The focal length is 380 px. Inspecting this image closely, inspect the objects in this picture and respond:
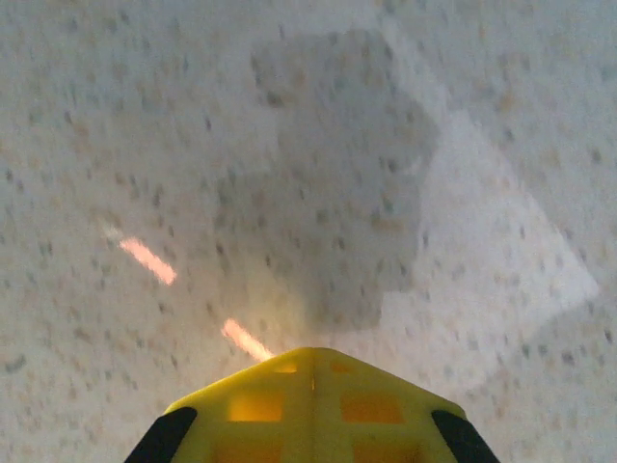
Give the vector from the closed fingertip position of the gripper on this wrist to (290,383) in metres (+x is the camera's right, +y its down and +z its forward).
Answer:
(-0.005, -0.005, -0.020)

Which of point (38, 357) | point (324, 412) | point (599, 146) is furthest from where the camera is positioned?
point (38, 357)

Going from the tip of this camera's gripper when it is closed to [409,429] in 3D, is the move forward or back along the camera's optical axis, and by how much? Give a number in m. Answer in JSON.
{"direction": "back", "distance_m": 0.034}

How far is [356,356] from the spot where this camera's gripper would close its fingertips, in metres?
0.02

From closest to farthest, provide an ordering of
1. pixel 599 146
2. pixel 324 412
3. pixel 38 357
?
pixel 324 412
pixel 599 146
pixel 38 357

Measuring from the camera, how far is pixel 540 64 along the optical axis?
0.257ft

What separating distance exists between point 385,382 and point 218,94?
70 millimetres

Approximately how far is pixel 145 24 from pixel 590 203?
108mm

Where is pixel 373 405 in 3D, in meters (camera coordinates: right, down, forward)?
(0.013, 0.034, 0.072)

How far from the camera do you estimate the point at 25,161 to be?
8.8 cm

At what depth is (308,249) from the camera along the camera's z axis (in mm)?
94

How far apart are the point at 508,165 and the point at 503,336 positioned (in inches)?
1.85

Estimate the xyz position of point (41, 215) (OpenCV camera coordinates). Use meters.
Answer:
(-0.067, -0.004, 0.093)

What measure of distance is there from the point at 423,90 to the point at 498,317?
0.205 ft

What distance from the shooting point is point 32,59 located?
3.17 inches

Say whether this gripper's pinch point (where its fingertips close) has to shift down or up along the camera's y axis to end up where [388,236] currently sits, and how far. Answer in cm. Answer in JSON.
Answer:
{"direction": "up", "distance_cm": 3.3}

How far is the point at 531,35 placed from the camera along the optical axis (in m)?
0.08

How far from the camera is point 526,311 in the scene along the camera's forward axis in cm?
9.9

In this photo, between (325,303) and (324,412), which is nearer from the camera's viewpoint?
(324,412)

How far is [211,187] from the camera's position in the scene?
0.09 m

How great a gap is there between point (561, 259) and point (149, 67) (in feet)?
0.35

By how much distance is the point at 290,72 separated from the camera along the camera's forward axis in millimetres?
80

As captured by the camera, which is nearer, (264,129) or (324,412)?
(324,412)

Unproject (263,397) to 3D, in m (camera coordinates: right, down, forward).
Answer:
(-0.009, 0.032, 0.072)

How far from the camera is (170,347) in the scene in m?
0.10

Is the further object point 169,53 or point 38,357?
point 38,357
